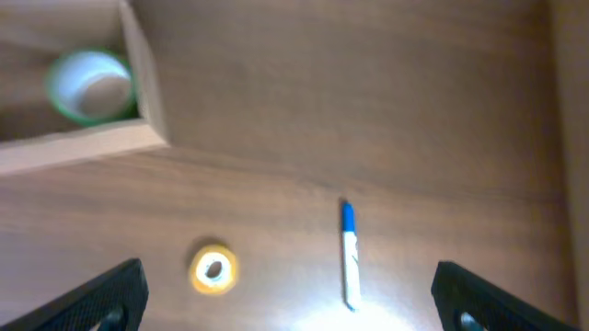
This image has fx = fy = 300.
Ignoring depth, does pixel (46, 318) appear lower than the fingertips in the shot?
yes
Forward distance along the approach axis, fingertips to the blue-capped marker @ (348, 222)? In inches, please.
10.7
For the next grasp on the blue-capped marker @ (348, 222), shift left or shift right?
right
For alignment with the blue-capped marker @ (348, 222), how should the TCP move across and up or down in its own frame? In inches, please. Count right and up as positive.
3.0, -6.8
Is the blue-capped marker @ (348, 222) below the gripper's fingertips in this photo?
no
